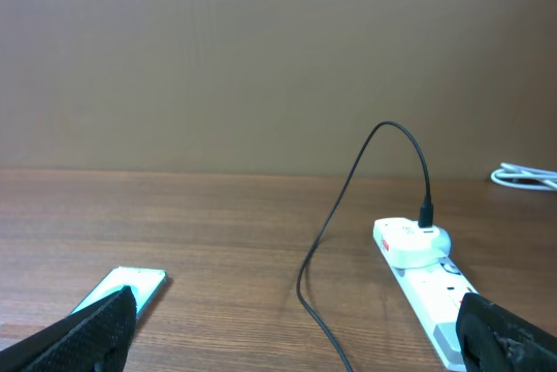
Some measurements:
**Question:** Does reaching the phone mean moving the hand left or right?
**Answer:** left

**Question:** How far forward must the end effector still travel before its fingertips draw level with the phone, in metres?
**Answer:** 0.216 m

